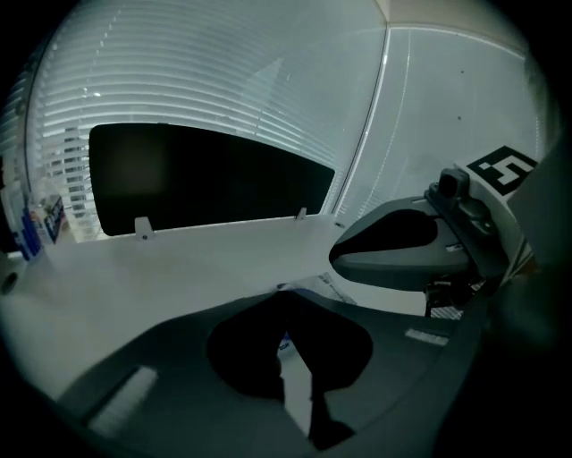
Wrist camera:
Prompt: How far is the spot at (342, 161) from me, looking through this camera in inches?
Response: 23.8

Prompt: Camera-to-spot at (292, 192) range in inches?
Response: 18.3

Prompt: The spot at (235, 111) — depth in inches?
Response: 9.3

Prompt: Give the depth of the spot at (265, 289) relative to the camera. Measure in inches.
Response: 8.9

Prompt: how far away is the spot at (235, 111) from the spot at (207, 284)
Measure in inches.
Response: 14.1

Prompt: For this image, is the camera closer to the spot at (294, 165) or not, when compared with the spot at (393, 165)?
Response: Yes.

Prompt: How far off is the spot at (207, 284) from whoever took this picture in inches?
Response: 7.9

